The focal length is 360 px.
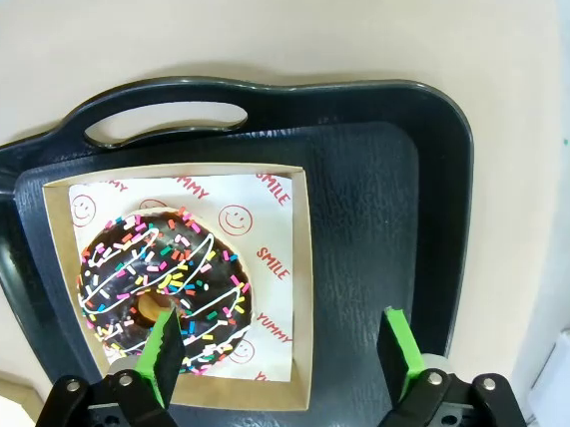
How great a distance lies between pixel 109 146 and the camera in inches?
6.92

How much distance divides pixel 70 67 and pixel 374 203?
0.184 m

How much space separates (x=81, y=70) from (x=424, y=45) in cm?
18.3

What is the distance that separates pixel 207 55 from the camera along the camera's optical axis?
0.165 m

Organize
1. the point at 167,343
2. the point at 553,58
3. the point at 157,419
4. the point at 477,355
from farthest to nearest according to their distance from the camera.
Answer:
the point at 477,355 > the point at 553,58 > the point at 167,343 > the point at 157,419

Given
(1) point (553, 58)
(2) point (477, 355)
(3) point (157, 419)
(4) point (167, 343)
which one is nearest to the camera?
(3) point (157, 419)

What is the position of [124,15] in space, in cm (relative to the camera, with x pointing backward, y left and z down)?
(-15.7, 8.3, -10.5)

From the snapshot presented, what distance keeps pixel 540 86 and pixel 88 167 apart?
0.860 ft

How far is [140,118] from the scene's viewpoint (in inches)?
6.73

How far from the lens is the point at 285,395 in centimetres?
20.2

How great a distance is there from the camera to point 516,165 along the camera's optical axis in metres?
0.177

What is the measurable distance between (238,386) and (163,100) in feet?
0.565

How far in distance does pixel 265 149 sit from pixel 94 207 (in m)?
0.097

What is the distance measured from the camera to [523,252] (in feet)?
0.643

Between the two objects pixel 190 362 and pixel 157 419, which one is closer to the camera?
pixel 157 419

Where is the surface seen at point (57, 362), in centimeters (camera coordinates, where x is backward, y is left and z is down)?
(-22.6, 17.7, 11.6)

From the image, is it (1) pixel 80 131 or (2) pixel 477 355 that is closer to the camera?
(1) pixel 80 131

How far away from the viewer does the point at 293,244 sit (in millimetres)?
189

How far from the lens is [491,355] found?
8.94 inches

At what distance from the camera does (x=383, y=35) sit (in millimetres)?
158

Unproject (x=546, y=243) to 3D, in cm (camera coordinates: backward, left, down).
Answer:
(-19.3, -17.1, 1.9)

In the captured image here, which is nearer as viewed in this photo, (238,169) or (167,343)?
(167,343)

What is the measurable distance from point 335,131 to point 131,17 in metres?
0.123
